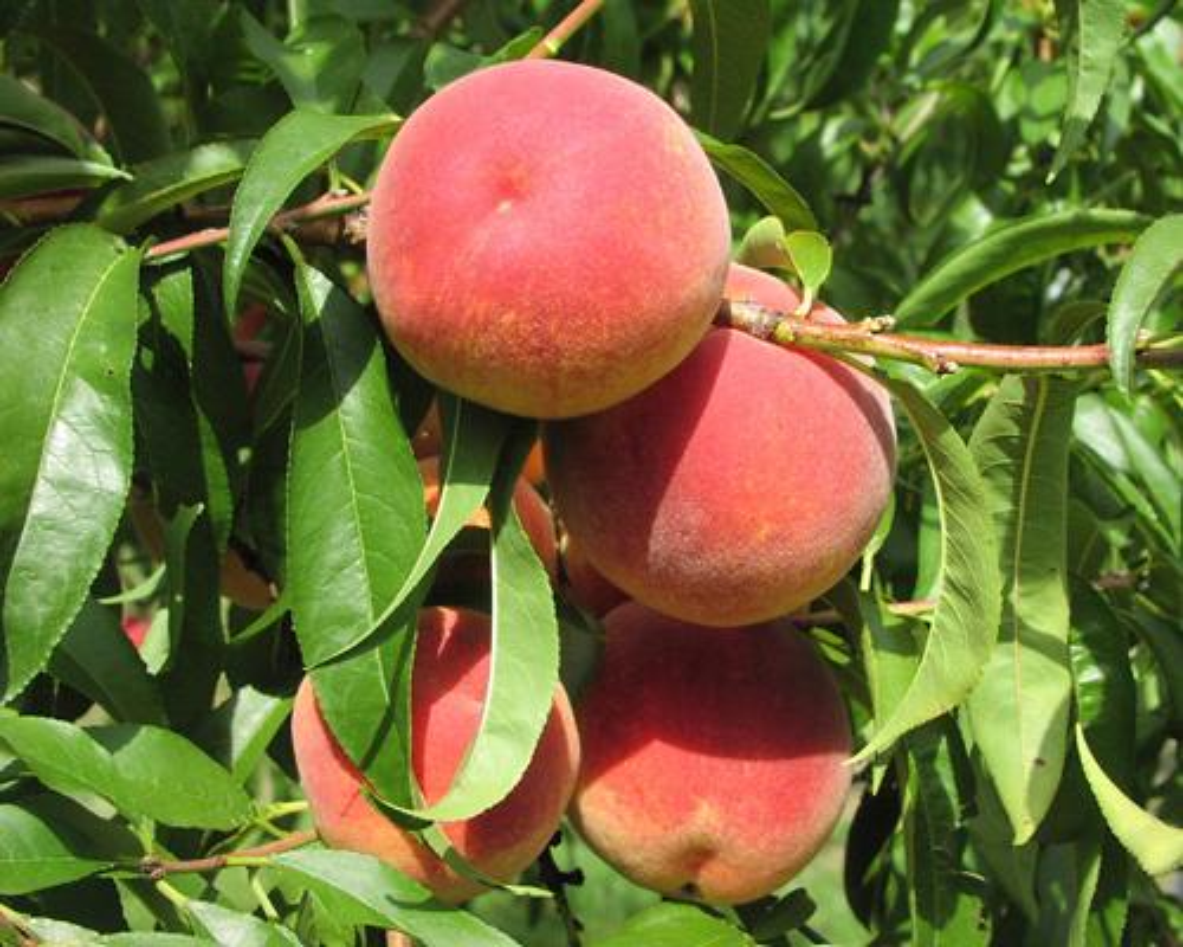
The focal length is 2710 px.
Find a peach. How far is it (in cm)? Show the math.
Location: (729, 481)
Opposite edges: (564, 522), (893, 439)
Size in the image = sqrt((893 - 564)**2 + (522 - 439)**2) = 339 px
Actual size ~ 7.4 cm
Distance from the camera = focal length * actual size / size in the image = 2710 * 7.4 / 339 = 59.2 cm
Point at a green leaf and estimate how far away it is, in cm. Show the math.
Location: (1028, 593)
Opposite edges: (1018, 844), (1028, 379)
Size in the image = sqrt((1028 - 1018)**2 + (844 - 379)**2) = 465 px
Actual size ~ 10.7 cm
Distance from the camera = focal length * actual size / size in the image = 2710 * 10.7 / 465 = 62.4 cm
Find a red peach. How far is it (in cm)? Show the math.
Location: (547, 237)
Opposite edges: (372, 223), (727, 252)
Size in the image = sqrt((727 - 372)**2 + (252 - 223)**2) = 356 px
Actual size ~ 7.4 cm
Distance from the camera = focal length * actual size / size in the image = 2710 * 7.4 / 356 = 56.3 cm
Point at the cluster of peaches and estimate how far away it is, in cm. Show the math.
Location: (635, 488)
Opposite edges: (557, 62), (684, 893)
Size in the image = sqrt((684 - 557)**2 + (893 - 62)**2) = 841 px
Actual size ~ 18.4 cm
Distance from the camera = focal length * actual size / size in the image = 2710 * 18.4 / 841 = 59.3 cm
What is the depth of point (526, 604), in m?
0.585
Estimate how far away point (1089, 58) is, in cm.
65.8
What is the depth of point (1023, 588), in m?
0.631
